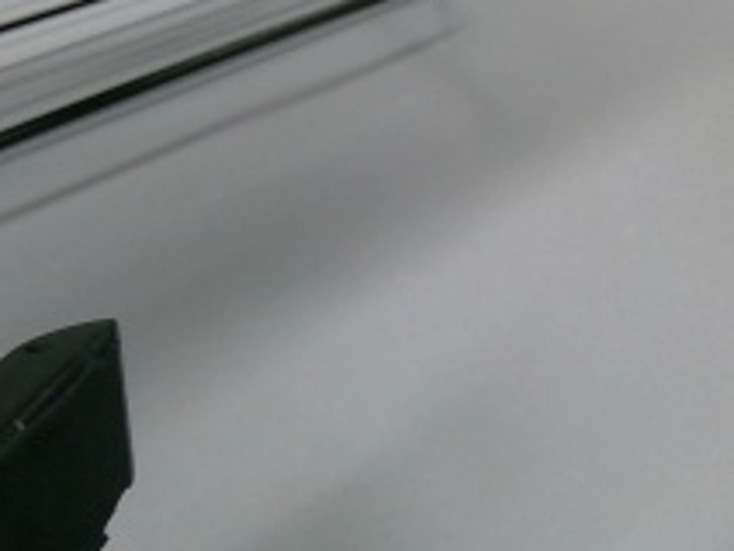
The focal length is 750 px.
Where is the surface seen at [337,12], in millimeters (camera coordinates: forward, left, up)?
(252, 10, 87)

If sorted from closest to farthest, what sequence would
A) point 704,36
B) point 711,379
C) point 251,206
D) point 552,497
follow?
point 552,497 < point 711,379 < point 251,206 < point 704,36

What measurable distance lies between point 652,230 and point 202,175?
0.121 meters

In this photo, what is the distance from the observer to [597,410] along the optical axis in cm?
16.5

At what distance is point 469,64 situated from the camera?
9.49 inches

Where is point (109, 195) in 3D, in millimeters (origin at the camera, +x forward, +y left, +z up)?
(197, 67, 21)

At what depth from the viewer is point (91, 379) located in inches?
3.21

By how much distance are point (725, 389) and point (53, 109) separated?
0.192 metres

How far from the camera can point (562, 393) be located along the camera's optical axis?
168 millimetres

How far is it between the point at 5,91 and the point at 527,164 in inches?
5.96

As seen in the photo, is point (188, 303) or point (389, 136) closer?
point (188, 303)

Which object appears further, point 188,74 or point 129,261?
point 188,74

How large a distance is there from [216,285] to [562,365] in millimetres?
83

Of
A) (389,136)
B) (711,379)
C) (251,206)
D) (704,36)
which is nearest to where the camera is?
(711,379)

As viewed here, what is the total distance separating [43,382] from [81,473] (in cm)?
1.1

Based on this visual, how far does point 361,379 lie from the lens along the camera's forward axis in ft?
0.547

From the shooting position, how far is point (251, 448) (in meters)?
0.155

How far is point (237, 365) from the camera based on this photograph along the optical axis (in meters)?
0.167

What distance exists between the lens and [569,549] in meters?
0.145

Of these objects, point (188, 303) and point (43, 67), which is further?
point (43, 67)

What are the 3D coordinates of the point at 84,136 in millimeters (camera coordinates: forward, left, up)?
(209, 78, 38)

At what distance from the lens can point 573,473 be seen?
0.156m

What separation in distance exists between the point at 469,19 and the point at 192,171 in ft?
0.371
